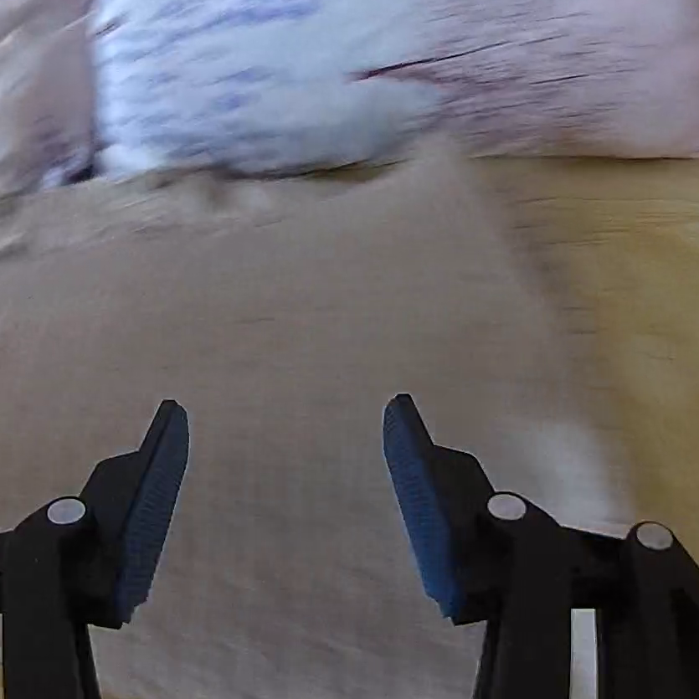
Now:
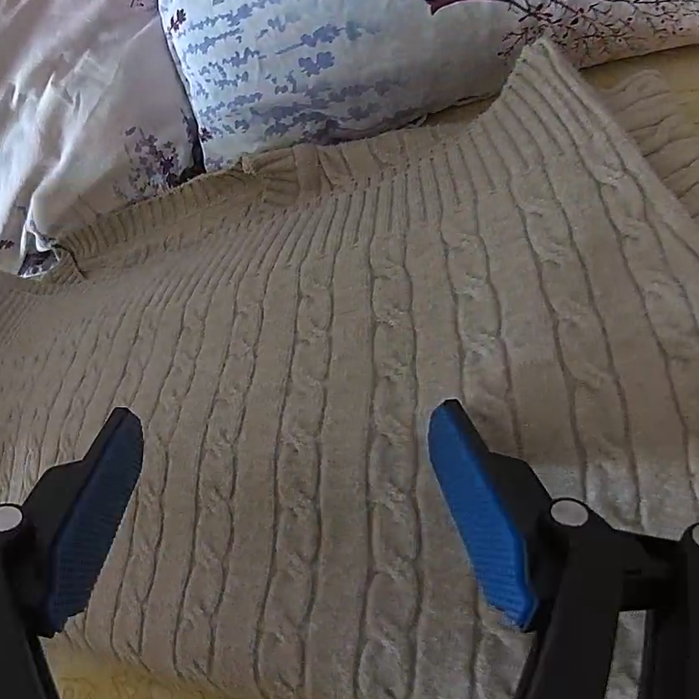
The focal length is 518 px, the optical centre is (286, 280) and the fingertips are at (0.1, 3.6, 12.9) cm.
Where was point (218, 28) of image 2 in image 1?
[151, 43]
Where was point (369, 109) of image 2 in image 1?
[269, 154]
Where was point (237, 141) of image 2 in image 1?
[138, 156]
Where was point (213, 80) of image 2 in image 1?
[131, 92]
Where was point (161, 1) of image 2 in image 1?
[100, 1]
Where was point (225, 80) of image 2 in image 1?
[143, 95]
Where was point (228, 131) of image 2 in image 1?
[132, 145]
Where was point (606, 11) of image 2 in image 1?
[520, 112]
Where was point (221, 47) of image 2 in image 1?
[149, 62]
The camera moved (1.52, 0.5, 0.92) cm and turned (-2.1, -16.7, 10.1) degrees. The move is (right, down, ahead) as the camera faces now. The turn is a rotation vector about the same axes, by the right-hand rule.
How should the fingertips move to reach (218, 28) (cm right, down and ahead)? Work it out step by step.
Match in image 1: (151, 43)
Lens distortion: too large to triangulate
Depth by eye ≈ 23.6 cm
Right of the camera ≈ -3.4 cm
Down from the camera ≈ -12.6 cm
Offset = (right, down, depth) - fingertips = (-3.4, -12.6, 23.6) - (0.1, 3.6, 12.9) = (-3.5, -16.2, 10.7) cm
Between the fingers? no
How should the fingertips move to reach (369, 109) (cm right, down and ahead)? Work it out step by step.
Match in image 1: (269, 154)
Lens distortion: too large to triangulate
Depth by eye ≈ 23.3 cm
Right of the camera ≈ 3.9 cm
Down from the camera ≈ -8.1 cm
Offset = (right, down, depth) - fingertips = (3.9, -8.1, 23.3) - (0.1, 3.6, 12.9) = (3.8, -11.7, 10.4) cm
Between the fingers? no
